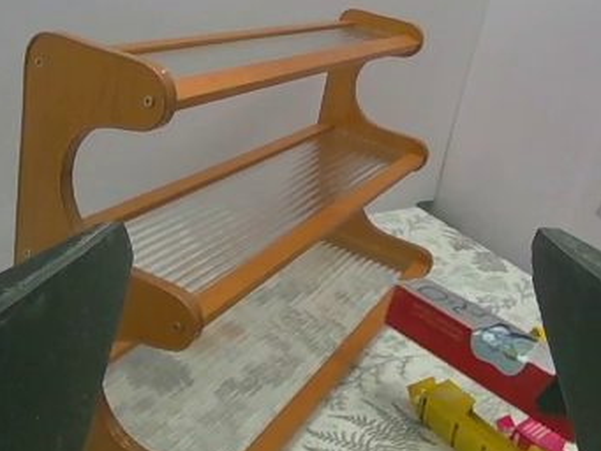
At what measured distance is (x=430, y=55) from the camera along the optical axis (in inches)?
39.22

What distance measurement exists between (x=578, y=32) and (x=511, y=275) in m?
0.345

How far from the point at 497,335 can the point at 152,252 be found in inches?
11.08

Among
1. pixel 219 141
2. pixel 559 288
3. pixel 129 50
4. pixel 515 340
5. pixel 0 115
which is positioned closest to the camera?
pixel 559 288

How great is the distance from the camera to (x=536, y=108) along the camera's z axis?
971 mm

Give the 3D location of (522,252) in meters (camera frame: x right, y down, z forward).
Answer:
(0.332, 0.040, 1.024)

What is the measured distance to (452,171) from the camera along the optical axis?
3.667 ft

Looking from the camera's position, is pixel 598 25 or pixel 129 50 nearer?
pixel 129 50

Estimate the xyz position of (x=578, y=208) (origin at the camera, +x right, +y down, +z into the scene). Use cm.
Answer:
(38.6, -2.3, 93.9)

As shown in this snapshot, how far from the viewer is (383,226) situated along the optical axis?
102.4cm

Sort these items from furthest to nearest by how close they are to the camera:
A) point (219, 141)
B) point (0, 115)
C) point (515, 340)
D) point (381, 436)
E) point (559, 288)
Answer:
point (219, 141), point (0, 115), point (381, 436), point (515, 340), point (559, 288)

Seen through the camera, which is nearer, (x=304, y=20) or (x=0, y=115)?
(x=0, y=115)

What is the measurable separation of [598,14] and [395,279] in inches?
17.37

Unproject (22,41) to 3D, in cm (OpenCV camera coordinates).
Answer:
(-26.9, -17.8, 66.5)

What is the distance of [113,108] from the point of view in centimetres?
41.0

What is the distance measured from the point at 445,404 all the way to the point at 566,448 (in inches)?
4.16

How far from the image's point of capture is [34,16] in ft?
2.168

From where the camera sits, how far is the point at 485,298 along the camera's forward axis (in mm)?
876

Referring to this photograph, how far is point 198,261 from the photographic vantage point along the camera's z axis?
510mm

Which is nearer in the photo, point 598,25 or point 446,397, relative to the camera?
point 446,397

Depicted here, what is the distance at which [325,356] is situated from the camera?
0.704 meters

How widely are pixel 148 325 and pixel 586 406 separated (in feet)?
1.176

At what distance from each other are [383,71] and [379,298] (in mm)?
330
